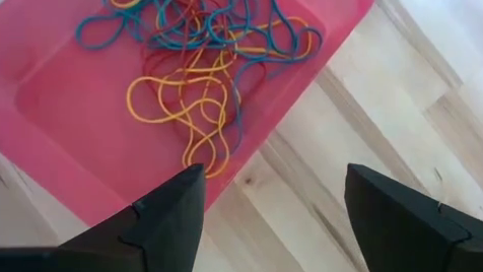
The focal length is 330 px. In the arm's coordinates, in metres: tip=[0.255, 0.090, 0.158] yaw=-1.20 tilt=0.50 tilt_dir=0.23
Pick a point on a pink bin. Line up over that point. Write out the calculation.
Pink bin: at (32, 89)
Going straight down, the gripper lands at: (248, 173)
Offset right in the picture ≈ -0.175 m
Offset up in the picture ≈ 0.065 m
Picture right, in the arm's axes = (cos(yaw), sin(yaw)) = (cos(-1.20), sin(-1.20)) = (0.362, -0.932)
Picture up, in the arm's axes = (-sin(yaw), cos(yaw)) = (0.932, 0.362)
Move = offset right · picture right + offset up · picture up = -0.175 · (0.362, -0.932) + 0.065 · (0.932, 0.362) = (-0.003, 0.187) m
New position = tip + move = (0.255, 0.090) + (-0.003, 0.187) = (0.252, 0.277) m
Distance to move = √((-0.003)² + 0.187²) = 0.187 m
Lined up to begin with (within 0.02 m)? 0.187 ≥ 0.02, so no
